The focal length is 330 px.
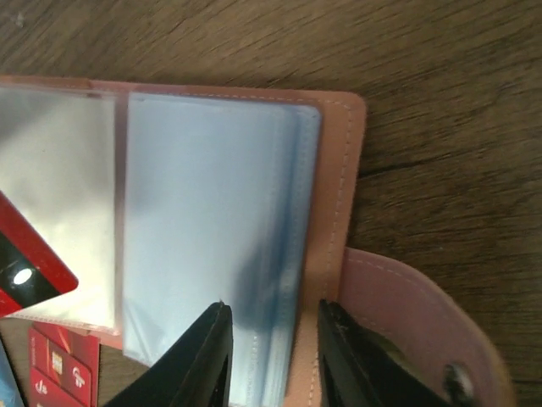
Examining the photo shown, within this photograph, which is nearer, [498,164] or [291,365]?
[498,164]

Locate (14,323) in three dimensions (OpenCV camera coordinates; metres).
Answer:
(-0.151, 0.071, 0.194)

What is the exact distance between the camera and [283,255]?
0.09 meters

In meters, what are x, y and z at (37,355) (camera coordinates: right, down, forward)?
(-0.132, 0.087, 0.187)

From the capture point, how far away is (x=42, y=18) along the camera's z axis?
140mm

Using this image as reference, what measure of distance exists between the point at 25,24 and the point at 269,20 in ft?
0.40

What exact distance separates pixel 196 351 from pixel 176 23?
10.0 centimetres

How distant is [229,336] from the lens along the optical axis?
0.296 feet

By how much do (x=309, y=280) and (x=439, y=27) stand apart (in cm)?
7.0

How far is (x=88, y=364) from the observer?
163 millimetres

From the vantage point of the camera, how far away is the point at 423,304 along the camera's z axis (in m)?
0.08

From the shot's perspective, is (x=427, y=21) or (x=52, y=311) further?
(x=52, y=311)

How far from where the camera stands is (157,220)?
10.6 cm

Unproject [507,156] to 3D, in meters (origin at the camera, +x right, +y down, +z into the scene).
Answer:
(0.053, -0.011, 0.073)

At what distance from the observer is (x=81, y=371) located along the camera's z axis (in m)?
0.17

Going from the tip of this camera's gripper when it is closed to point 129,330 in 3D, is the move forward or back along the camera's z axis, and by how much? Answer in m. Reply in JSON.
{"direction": "forward", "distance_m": 0.027}

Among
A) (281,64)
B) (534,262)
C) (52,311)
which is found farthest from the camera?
(52,311)

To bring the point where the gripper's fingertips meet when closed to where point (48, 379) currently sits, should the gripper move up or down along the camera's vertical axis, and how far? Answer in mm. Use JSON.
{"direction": "down", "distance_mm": 64}

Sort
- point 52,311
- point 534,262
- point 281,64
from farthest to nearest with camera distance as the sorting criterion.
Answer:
point 52,311 > point 281,64 > point 534,262

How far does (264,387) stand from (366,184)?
6.9 centimetres

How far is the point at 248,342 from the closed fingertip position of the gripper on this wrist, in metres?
0.01

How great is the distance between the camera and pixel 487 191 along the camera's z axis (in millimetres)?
76

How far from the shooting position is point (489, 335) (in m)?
0.08

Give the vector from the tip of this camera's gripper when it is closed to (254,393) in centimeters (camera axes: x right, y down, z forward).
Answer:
(-0.6, 2.5, 0.8)

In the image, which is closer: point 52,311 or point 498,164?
point 498,164

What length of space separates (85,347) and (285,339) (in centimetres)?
12.2
